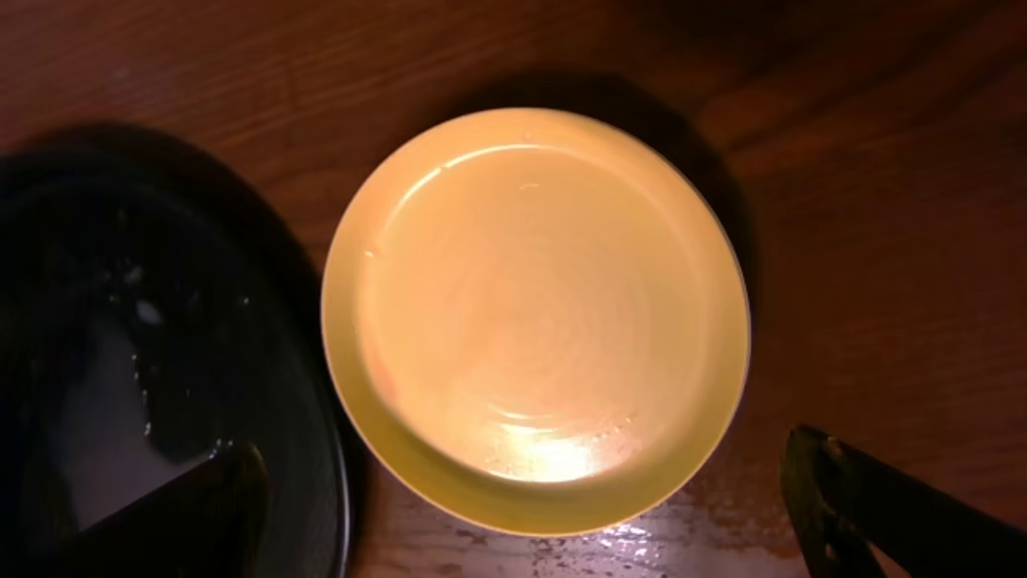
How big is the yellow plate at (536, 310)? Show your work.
True span: about 18.6 cm
Edges: (323, 322), (748, 322)
Span in the image = 748 - 323 = 425 px
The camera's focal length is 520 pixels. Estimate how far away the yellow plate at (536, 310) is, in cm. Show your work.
Depth = focal length * true span / span in the image = 520 * 18.6 / 425 = 22.8 cm
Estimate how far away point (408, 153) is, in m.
0.219
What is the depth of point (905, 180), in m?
0.198
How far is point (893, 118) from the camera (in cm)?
19.7
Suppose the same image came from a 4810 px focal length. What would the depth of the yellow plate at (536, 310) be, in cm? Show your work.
Depth = focal length * true span / span in the image = 4810 * 18.6 / 425 = 210.5 cm
